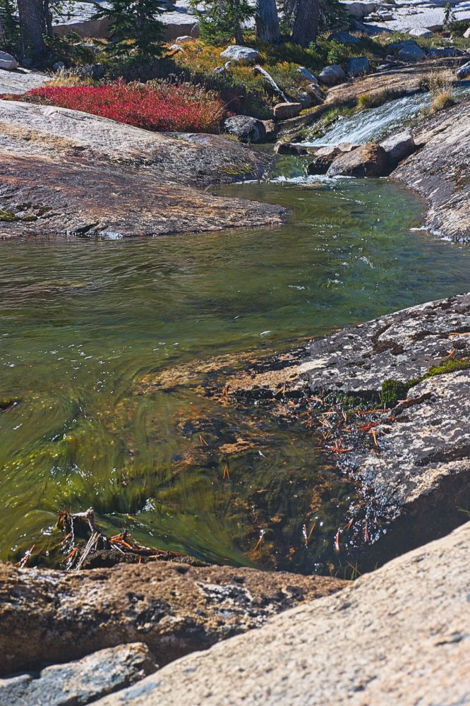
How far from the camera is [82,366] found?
5109 millimetres

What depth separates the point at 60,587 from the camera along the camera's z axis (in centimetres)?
236

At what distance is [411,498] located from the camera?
11.5 ft

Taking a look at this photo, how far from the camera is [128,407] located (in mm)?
4453

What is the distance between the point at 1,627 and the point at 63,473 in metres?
1.71

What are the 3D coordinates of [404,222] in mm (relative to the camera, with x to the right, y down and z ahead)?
(3278, -2529, 10961)

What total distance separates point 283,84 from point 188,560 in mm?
29011

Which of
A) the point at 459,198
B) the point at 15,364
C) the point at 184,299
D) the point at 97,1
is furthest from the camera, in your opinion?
the point at 97,1

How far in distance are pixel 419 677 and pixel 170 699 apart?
2.46 ft

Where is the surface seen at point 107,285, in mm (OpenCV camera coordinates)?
(-1736, -919, 7734)

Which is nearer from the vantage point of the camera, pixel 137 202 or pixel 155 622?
pixel 155 622

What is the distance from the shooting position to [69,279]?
7.99 metres

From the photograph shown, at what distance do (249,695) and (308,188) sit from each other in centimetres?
1414

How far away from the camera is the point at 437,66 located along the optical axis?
26.1 m

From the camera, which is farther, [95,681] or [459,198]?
[459,198]

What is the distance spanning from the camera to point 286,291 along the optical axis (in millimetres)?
7262

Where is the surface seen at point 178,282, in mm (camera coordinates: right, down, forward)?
(-773, -977, 7820)

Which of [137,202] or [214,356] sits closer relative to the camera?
[214,356]

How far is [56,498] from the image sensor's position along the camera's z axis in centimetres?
358

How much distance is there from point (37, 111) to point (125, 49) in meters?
14.6

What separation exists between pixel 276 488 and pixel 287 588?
3.48ft

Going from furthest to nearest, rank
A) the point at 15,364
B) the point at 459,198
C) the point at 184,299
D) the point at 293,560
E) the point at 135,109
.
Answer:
the point at 135,109
the point at 459,198
the point at 184,299
the point at 15,364
the point at 293,560

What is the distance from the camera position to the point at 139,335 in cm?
589
